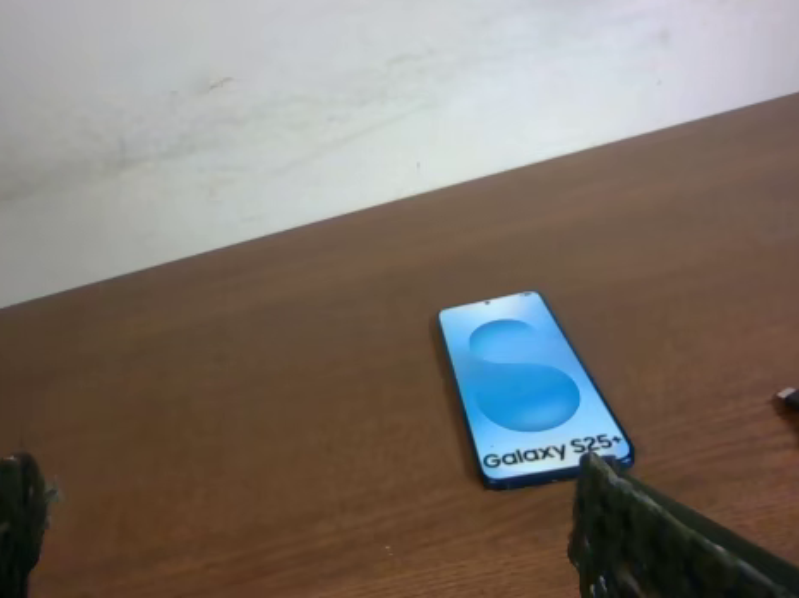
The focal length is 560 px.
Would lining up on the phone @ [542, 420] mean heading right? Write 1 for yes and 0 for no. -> 1
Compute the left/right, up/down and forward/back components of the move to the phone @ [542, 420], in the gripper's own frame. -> 121 mm right, 124 mm down, 170 mm forward
